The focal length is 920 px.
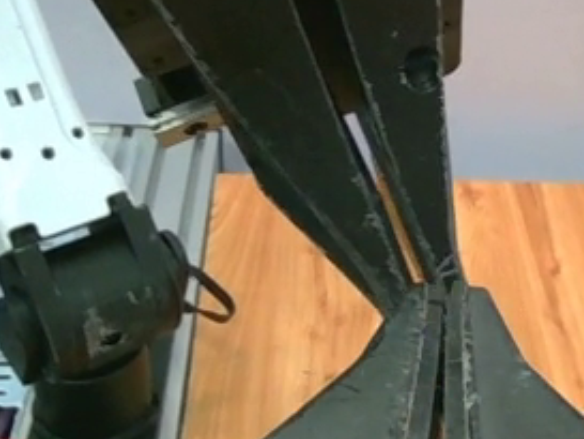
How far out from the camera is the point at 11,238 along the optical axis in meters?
0.446

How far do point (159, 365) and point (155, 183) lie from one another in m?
0.199

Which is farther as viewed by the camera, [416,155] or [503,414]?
[416,155]

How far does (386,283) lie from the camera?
0.620 feet

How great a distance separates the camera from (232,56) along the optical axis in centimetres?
16.2

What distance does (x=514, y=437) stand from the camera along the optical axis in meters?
0.084

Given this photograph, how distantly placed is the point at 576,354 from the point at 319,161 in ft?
1.561

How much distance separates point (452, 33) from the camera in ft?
0.665

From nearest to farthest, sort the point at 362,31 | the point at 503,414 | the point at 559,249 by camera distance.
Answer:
the point at 503,414
the point at 362,31
the point at 559,249

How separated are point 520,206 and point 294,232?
18.7cm

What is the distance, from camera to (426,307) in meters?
0.130

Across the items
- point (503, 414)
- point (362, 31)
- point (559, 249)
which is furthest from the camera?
point (559, 249)

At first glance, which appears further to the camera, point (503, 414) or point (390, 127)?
point (390, 127)

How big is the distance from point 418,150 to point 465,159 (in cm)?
64.0

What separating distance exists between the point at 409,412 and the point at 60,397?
0.435m

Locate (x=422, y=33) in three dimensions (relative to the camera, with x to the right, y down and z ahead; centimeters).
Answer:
(2.4, -3.4, 16.7)

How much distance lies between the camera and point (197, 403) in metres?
0.575

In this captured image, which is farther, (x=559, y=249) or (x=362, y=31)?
(x=559, y=249)

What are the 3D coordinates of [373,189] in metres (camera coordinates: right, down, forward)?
(0.017, -0.006, 0.184)

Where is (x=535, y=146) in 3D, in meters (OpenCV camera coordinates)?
(0.217, -0.064, 0.792)

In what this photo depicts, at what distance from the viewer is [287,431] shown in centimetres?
9.1

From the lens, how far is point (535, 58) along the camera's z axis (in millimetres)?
742
